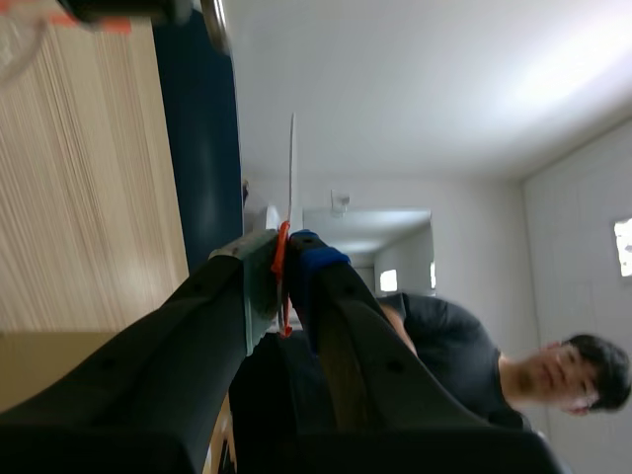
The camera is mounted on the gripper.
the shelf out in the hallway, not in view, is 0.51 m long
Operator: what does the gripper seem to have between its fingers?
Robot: a thin pointed item with a red-orange part
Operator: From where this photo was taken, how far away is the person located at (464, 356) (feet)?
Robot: 3.3
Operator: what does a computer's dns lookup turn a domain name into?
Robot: an ip address
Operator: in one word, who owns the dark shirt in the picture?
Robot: unknown
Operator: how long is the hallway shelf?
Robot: the hallway shelf is 0.51 m long.
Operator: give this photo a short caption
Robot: sideways gripper view with someone in a dark shirt
